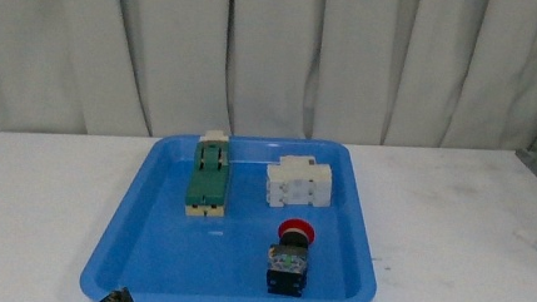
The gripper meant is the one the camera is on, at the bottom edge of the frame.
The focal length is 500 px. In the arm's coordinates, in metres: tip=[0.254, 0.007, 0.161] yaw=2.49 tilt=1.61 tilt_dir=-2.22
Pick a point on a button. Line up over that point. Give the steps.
Button: at (291, 253)
Where the gripper would land: below the picture
Error right in the picture ≈ 0.006 m
Error up in the picture ≈ 0.315 m
Picture right, in the arm's axes = (cos(yaw), sin(yaw)) = (cos(2.49), sin(2.49)) = (-0.795, 0.606)
Picture up, in the arm's axes = (-sin(yaw), cos(yaw)) = (-0.606, -0.795)
Move = error right × picture right + error up × picture up = 0.006 × (-0.795, 0.606) + 0.315 × (-0.606, -0.795) = (-0.196, -0.247) m
New position = tip + move = (0.254, 0.007) + (-0.196, -0.247) = (0.058, -0.240) m
Length of the move = √((-0.196)² + (-0.247)²) = 0.315 m
Lined up already (within 0.02 m)? 0.315 ≥ 0.02, so no
